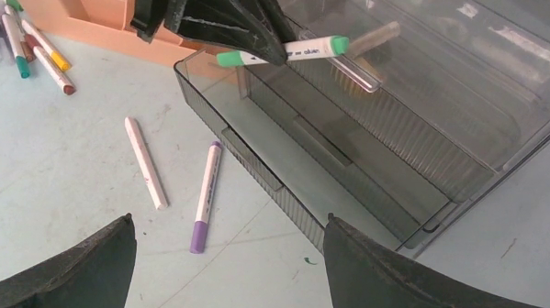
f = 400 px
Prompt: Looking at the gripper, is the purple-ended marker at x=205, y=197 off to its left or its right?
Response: Left.

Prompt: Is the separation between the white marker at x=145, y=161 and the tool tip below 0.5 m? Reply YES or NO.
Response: YES.

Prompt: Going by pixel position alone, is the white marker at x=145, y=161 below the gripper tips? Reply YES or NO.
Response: NO.

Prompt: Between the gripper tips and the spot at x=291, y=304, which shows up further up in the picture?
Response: The gripper tips.

